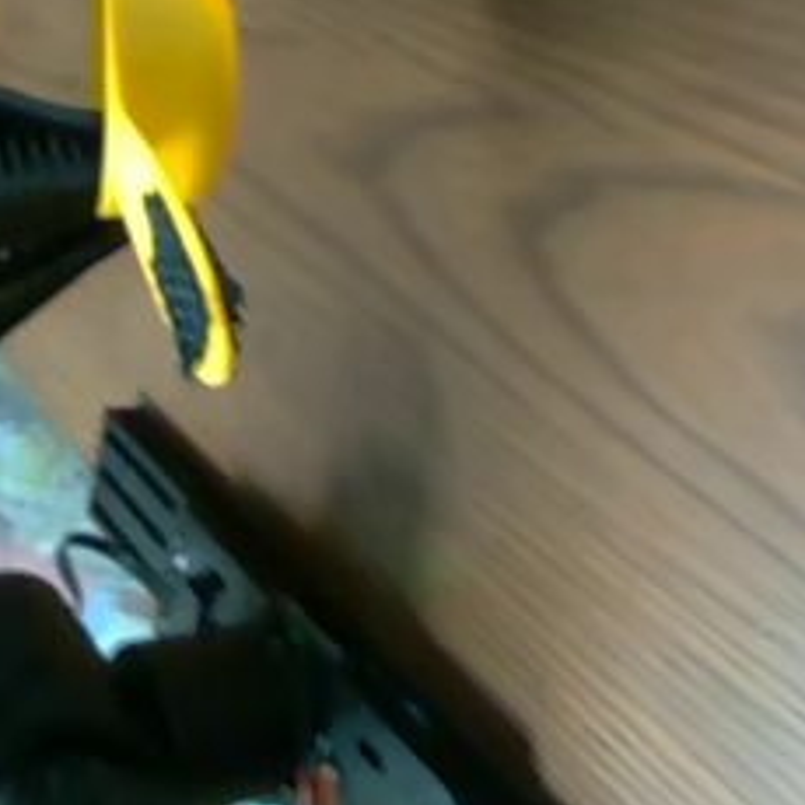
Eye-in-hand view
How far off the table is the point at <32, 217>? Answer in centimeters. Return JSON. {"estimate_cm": 17.1}
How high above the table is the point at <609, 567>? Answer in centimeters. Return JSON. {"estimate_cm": 0.0}
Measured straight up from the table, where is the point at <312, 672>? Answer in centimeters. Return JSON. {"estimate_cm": 2.8}
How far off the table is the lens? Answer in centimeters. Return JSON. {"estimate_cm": 25.9}
